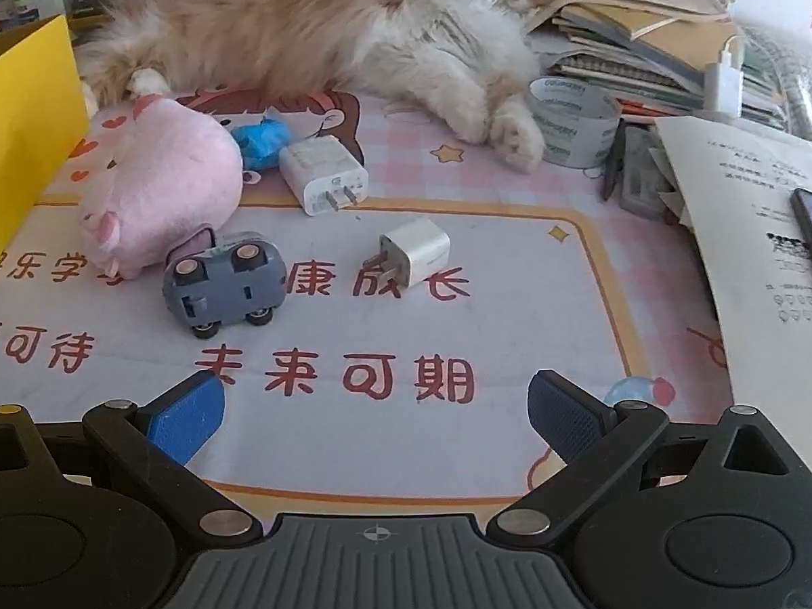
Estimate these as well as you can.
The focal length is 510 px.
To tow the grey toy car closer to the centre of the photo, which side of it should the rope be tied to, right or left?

Right

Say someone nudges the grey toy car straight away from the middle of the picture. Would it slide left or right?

Left

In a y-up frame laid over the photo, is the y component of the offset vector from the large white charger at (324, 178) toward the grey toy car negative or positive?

Negative

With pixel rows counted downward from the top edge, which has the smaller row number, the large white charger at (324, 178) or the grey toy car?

The large white charger

